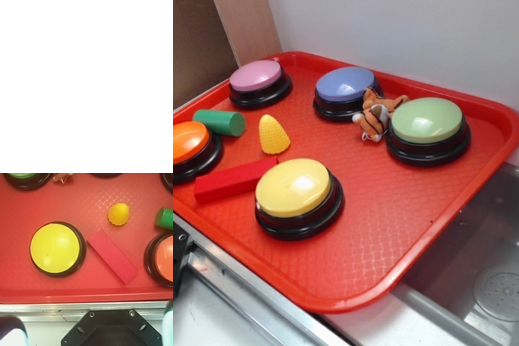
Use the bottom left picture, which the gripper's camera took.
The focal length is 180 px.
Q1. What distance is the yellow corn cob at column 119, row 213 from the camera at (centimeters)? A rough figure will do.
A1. around 27 cm

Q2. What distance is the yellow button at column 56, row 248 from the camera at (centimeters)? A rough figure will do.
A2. around 26 cm

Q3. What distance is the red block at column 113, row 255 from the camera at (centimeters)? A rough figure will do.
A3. around 28 cm

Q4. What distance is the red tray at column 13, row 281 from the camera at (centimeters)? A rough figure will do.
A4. around 29 cm

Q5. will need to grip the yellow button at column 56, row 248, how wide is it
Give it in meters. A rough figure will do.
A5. around 0.08 m

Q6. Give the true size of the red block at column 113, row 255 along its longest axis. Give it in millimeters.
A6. around 91 mm

